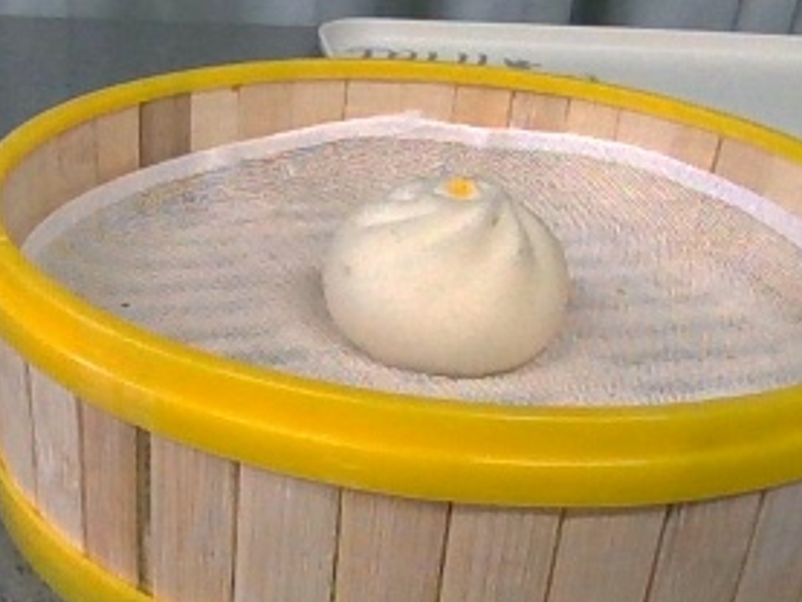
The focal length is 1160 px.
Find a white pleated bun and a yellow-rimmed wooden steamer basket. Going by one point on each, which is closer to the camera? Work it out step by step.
White pleated bun: at (447, 276), depth ≈ 25.2 cm
Yellow-rimmed wooden steamer basket: at (450, 577), depth ≈ 18.6 cm
Comparison: 18.6 < 25.2
Closer to the camera: yellow-rimmed wooden steamer basket
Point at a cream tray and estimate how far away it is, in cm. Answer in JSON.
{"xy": [797, 85], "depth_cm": 64.9}
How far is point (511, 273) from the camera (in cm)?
25.5
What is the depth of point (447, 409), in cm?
17.4
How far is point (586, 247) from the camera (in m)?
0.333
